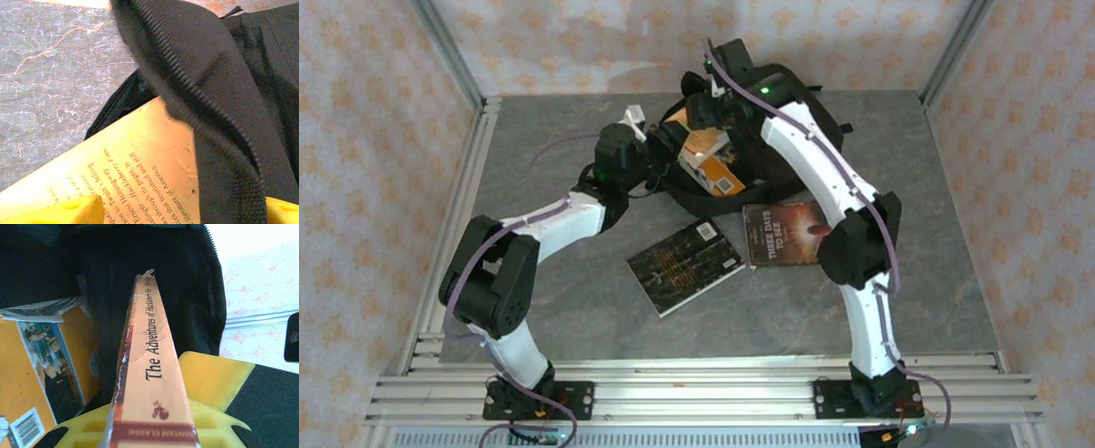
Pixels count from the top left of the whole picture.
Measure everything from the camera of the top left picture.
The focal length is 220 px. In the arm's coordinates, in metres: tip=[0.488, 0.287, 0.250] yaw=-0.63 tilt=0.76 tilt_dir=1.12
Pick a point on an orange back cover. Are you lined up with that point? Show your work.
Orange back cover: at (137, 177)
Spot straight below the gripper: (206, 195)
Gap right in the image ~ -0.021 m
Gap up in the image ~ 0.013 m
Image right, in the arm's axes = (cos(yaw), sin(yaw)) = (cos(-0.63), sin(-0.63)) = (0.808, -0.589)
Image up, in the arm's axes = (-sin(yaw), cos(yaw)) = (0.589, 0.808)
Move = gap right * image right + gap up * image up = -0.021 * (0.808, -0.589) + 0.013 * (0.589, 0.808) = (-0.009, 0.023) m
Goal = tip + move = (0.488, 0.287) + (-0.009, 0.023) = (0.479, 0.310) m
Length of the move = sqrt((-0.009)**2 + 0.023**2) = 0.025 m
Lined up (within 0.02 m)? 0.025 >= 0.02, so no
